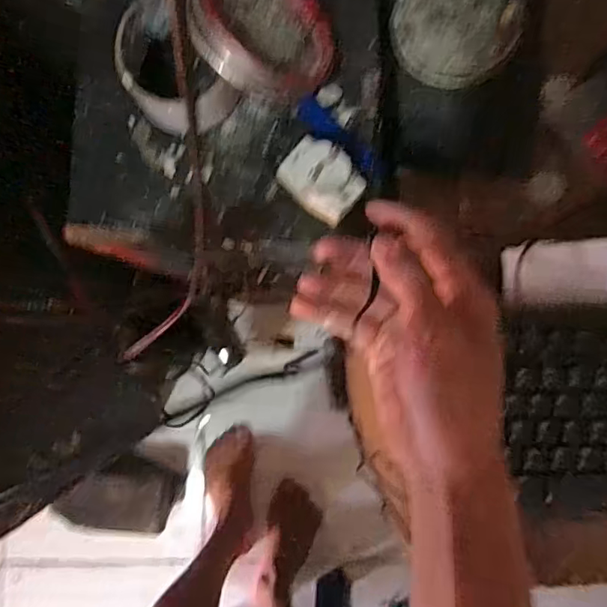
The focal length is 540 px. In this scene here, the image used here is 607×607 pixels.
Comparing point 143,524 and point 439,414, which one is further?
point 143,524

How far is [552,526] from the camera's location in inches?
16.56

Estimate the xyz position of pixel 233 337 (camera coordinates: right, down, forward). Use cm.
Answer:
(-13.9, 6.1, 105.3)

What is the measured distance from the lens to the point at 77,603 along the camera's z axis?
106.9 cm

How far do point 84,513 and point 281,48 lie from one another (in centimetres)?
87.2

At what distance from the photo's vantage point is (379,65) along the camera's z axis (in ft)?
1.247

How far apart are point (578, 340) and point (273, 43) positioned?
0.302m

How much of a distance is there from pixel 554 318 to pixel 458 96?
189 mm

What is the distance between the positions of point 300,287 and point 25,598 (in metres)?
1.084

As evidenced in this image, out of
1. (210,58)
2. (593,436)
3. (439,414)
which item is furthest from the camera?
(593,436)

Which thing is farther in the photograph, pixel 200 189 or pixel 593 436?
pixel 593 436

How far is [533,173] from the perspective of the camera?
1.398ft

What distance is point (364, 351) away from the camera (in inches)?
12.62

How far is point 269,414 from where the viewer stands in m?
1.088

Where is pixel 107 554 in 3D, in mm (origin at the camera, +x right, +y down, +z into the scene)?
(-380, 474, 1074)

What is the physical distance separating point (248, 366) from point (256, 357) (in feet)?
0.079

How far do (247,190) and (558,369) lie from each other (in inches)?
10.30

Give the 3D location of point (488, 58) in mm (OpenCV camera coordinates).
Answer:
(149, -199, 424)

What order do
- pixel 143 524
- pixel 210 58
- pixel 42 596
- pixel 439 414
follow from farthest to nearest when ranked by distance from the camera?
pixel 42 596 > pixel 143 524 > pixel 210 58 > pixel 439 414

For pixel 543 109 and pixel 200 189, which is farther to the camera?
pixel 543 109

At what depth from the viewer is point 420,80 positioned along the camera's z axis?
1.400ft

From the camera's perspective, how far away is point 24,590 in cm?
105.9

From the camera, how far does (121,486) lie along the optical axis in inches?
37.11
